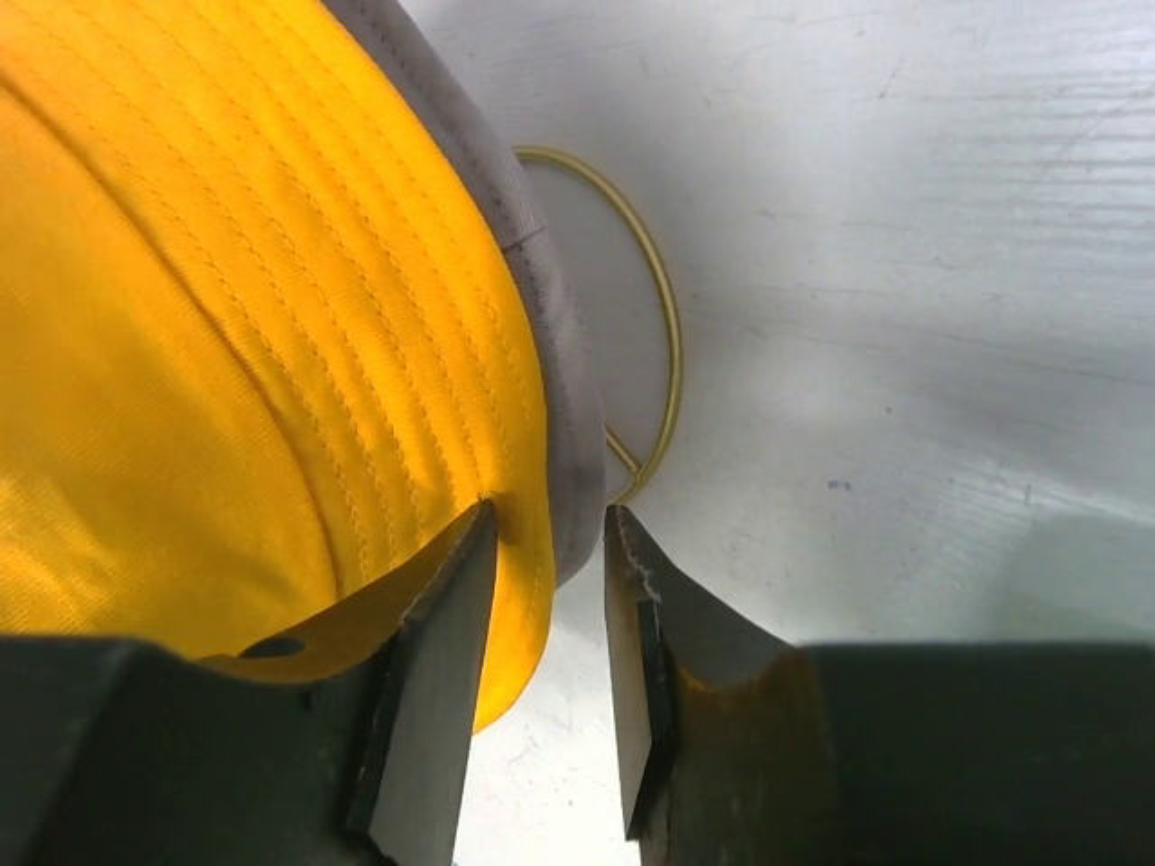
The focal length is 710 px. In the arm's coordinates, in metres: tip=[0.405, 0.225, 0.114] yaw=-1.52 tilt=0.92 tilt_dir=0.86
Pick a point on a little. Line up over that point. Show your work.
Little: at (547, 524)
Spot straight below the gripper: (548, 522)
Error right in the image ~ 0.003 m
Error up in the image ~ 0.001 m
Image right, in the arm's axes = (cos(yaw), sin(yaw)) = (cos(-1.52), sin(-1.52)) = (0.051, -0.999)
Image up, in the arm's axes = (-sin(yaw), cos(yaw)) = (0.999, 0.051)
Move = error right * image right + error up * image up = 0.003 * (0.051, -0.999) + 0.001 * (0.999, 0.051) = (0.001, -0.003) m
New position = tip + move = (0.405, 0.225) + (0.001, -0.003) = (0.406, 0.222) m
Distance to move = sqrt(0.001**2 + (-0.003)**2) = 0.003 m
Already lined up (within 0.02 m)? 0.003 < 0.02, so yes
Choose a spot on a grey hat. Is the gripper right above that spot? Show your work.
Grey hat: at (569, 397)
Spot straight below the gripper: (548, 522)
Error right in the image ~ 0.004 m
Error up in the image ~ 0.027 m
Image right, in the arm's axes = (cos(yaw), sin(yaw)) = (cos(-1.52), sin(-1.52)) = (0.051, -0.999)
Image up, in the arm's axes = (-sin(yaw), cos(yaw)) = (0.999, 0.051)
Move = error right * image right + error up * image up = 0.004 * (0.051, -0.999) + 0.027 * (0.999, 0.051) = (0.027, -0.003) m
New position = tip + move = (0.405, 0.225) + (0.027, -0.003) = (0.432, 0.222) m
Distance to move = sqrt(0.027**2 + (-0.003)**2) = 0.027 m
Lined up (within 0.02 m)? 0.027 >= 0.02, so no
